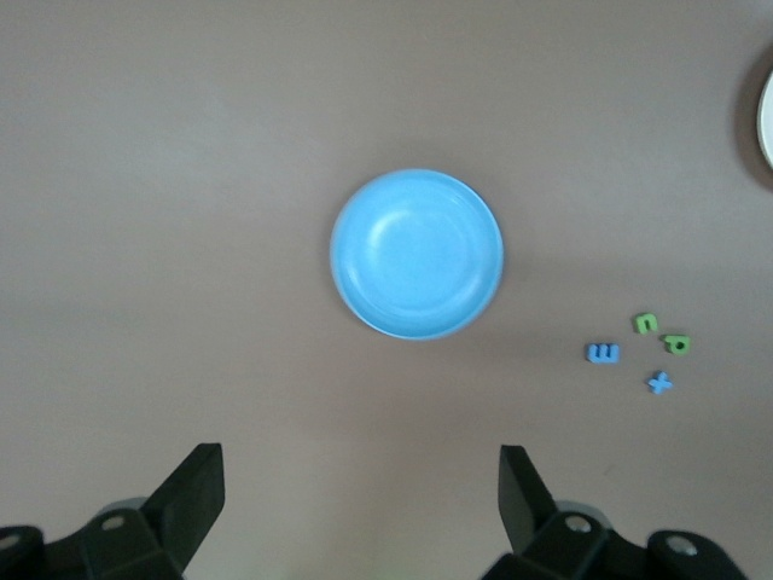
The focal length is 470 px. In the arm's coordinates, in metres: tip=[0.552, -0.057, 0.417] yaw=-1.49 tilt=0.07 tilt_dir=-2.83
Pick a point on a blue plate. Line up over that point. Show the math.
Blue plate: pixel (417, 254)
Where the gripper would land: (377, 294)
Error right in the picture ≈ 0.049 m
Error up in the picture ≈ 0.048 m
Picture right, in the arm's axes = (cos(yaw), sin(yaw)) = (cos(-1.49), sin(-1.49)) = (0.081, -0.997)
Picture up, in the arm's axes = (-sin(yaw), cos(yaw)) = (0.997, 0.081)
Move = error right * picture right + error up * picture up = 0.049 * (0.081, -0.997) + 0.048 * (0.997, 0.081) = (0.052, -0.045) m
Target = tip + move = (0.552, -0.057) + (0.052, -0.045) = (0.604, -0.102) m
Length of the move = sqrt(0.052^2 + (-0.045)^2) = 0.069 m
Lined up before the move (within 0.02 m)? 0.069 >= 0.02, so no
